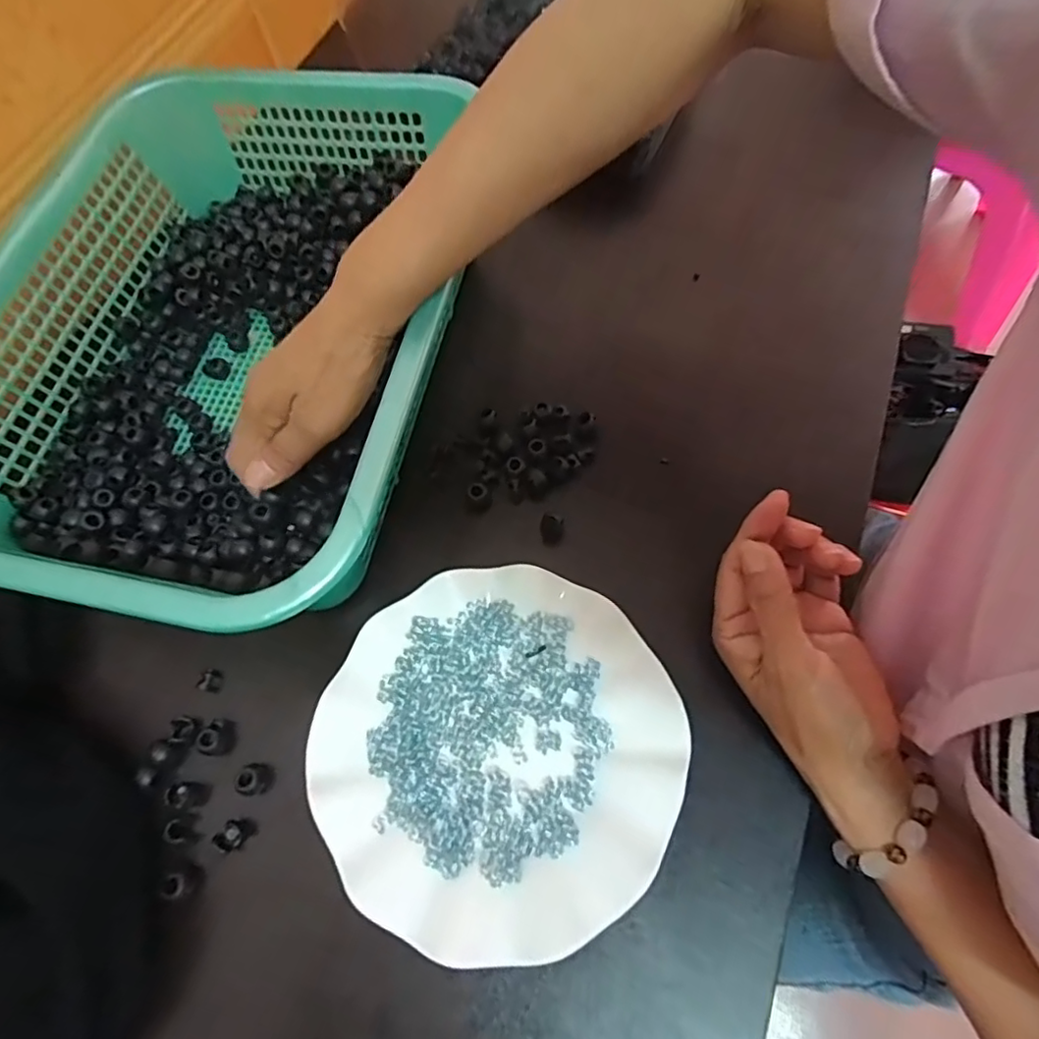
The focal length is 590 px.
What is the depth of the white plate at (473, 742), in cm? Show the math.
Endpoints: (496, 567), (496, 968)
True size: about 21.1 cm
Apparent size = 968 - 567 = 401 px
Depth = focal length * true size / apparent size = 590 * 21.1 / 401 = 31.0 cm
